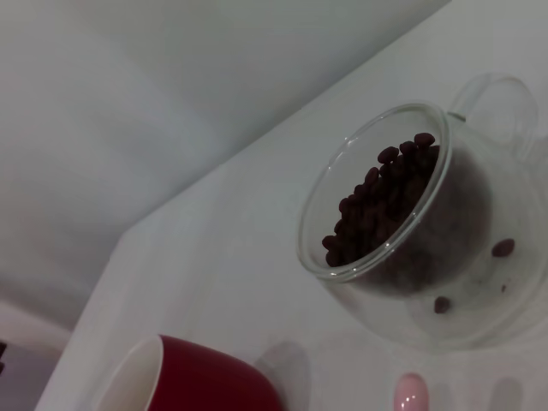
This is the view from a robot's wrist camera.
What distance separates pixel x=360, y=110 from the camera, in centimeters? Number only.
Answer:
44.2
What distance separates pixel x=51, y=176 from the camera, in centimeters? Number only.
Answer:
83.1
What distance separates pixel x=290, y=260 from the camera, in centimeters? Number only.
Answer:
40.1
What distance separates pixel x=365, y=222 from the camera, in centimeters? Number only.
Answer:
23.3
